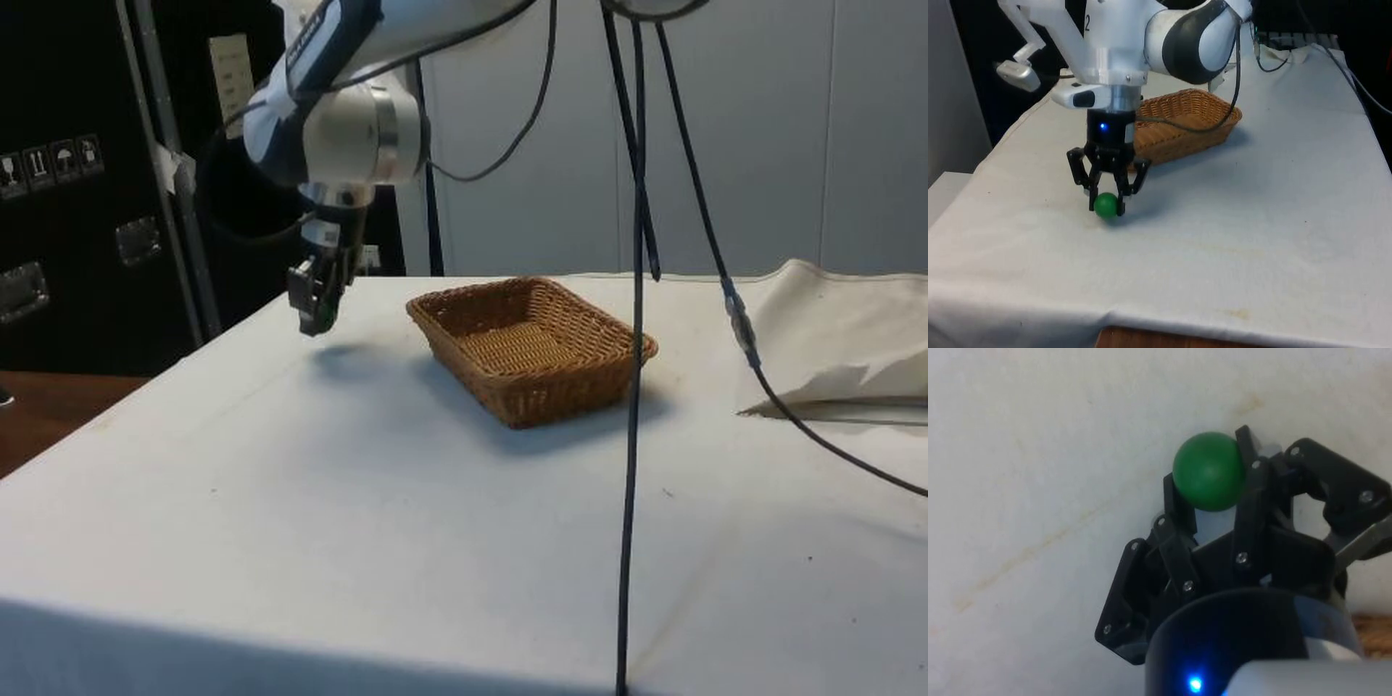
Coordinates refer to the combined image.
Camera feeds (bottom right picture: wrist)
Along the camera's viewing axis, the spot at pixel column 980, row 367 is 281 millimeters out.
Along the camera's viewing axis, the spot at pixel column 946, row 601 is 370 millimeters out.
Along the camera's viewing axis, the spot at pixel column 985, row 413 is 293 millimeters out.
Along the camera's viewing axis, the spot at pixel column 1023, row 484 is 311 millimeters out.
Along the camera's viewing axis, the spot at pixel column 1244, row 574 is 141 millimeters out.
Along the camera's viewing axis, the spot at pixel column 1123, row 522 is 310 millimeters out.
